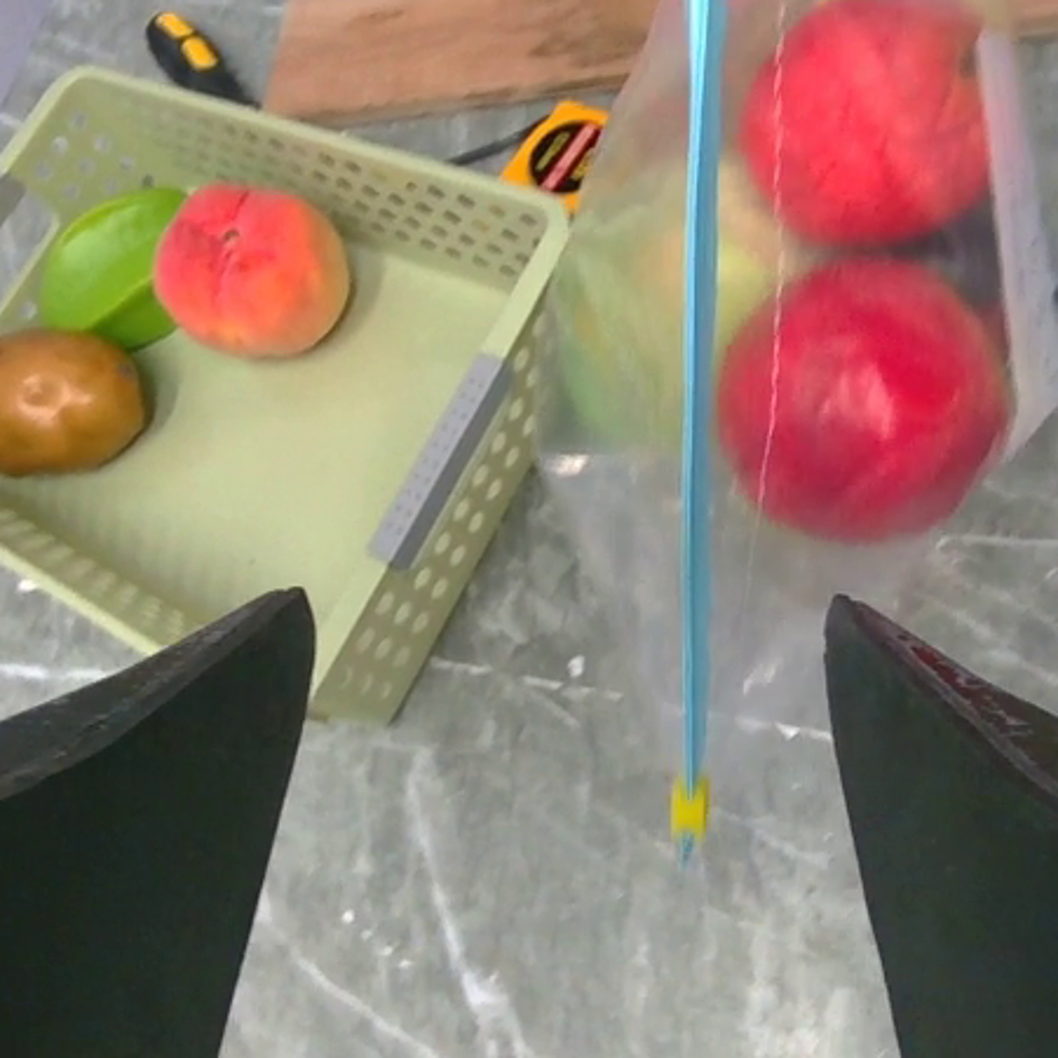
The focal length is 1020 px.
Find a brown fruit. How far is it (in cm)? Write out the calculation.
Pixel: (50, 414)
Endpoints: (41, 328), (52, 473)
Size in pixels = √((52 - 41)² + (473 - 328)²) = 145 px
Physical size ≈ 6.5 cm
Distance from the camera = focal length × physical size / size in pixels = 1020 × 6.5 / 145 = 45.7 cm
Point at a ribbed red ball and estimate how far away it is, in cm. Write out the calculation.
Pixel: (864, 109)
Endpoints: (743, 123), (982, 107)
Size in pixels = √((982 - 743)² + (123 - 107)²) = 240 px
Physical size ≈ 5.8 cm
Distance from the camera = focal length × physical size / size in pixels = 1020 × 5.8 / 240 = 24.6 cm
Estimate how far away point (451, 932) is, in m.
0.369
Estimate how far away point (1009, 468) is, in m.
0.371
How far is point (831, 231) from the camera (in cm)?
26.4
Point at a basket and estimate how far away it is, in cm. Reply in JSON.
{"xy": [324, 470], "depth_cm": 45.2}
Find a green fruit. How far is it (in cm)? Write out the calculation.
Pixel: (97, 296)
Endpoints: (104, 339), (114, 199)
Size in pixels = √((114 - 104)² + (339 - 199)²) = 140 px
Physical size ≈ 6.5 cm
Distance from the camera = focal length × physical size / size in pixels = 1020 × 6.5 / 140 = 47.4 cm
